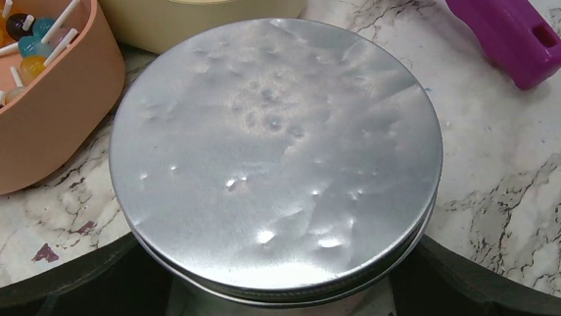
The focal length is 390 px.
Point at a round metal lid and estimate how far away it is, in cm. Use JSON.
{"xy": [277, 143], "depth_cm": 9.0}
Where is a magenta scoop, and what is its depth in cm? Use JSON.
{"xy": [516, 37], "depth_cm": 18.8}
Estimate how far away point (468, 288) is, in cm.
8.0
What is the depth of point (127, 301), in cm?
10.2
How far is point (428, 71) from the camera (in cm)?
20.4
